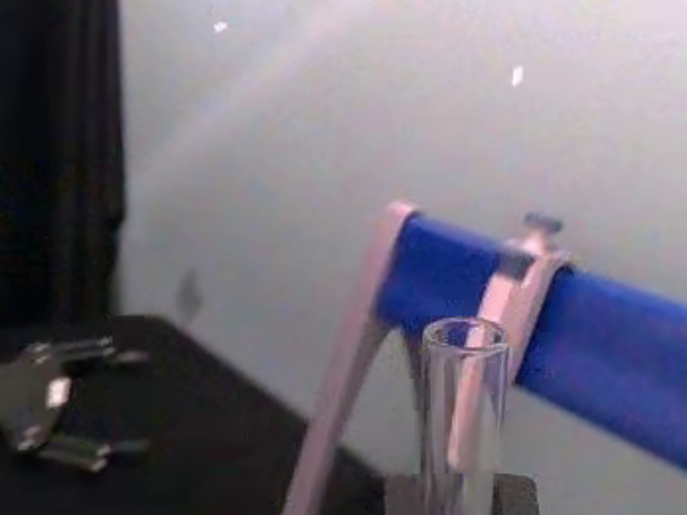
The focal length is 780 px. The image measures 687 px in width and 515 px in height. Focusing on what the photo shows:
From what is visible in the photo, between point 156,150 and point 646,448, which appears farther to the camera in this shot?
point 156,150

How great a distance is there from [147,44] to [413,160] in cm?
51.2

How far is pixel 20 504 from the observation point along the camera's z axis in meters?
0.620

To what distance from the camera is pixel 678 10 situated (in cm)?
43.5

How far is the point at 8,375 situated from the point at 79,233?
61.3cm

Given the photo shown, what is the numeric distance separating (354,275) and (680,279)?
12.75 inches

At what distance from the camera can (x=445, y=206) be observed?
608mm

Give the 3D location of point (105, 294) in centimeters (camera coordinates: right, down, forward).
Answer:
(-33.3, 5.3, 113.9)

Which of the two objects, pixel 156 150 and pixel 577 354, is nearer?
pixel 577 354

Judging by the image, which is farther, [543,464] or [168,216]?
[168,216]

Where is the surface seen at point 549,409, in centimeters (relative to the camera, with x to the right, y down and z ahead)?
(14.6, 10.8, 53.9)

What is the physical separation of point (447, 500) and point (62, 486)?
578 mm

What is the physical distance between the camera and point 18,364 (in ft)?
1.690

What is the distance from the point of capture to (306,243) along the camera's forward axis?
30.24 inches

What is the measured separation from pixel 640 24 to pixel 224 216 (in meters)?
0.545

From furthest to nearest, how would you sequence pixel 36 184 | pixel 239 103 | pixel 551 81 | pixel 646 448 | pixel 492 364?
pixel 36 184
pixel 239 103
pixel 551 81
pixel 646 448
pixel 492 364

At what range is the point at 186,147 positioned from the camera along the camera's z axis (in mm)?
944

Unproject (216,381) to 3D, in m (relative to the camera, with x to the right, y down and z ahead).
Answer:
(-0.135, 0.134, 0.855)

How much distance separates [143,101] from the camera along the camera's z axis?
40.51 inches

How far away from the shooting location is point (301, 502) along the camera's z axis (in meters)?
0.508

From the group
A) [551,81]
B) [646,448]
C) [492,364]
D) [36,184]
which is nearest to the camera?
[492,364]

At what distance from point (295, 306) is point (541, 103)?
0.363 meters

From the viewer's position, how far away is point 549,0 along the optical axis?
0.509m
